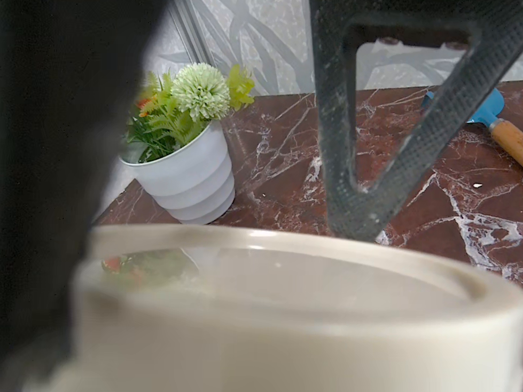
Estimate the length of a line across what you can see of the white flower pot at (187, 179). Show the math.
Actual size ≈ 10.4 cm
Edges: (152, 196), (230, 163)
Apparent size = √((230 - 152)² + (196 - 163)²) = 85 px
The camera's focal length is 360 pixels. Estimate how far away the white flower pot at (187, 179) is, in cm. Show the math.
Depth = focal length · actual size / apparent size = 360 · 10.4 / 85 = 44.0 cm
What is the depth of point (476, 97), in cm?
9.6
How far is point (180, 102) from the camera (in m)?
0.391
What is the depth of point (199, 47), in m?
0.737
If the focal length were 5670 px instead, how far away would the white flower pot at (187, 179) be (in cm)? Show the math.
Depth = focal length · actual size / apparent size = 5670 · 10.4 / 85 = 693.7 cm
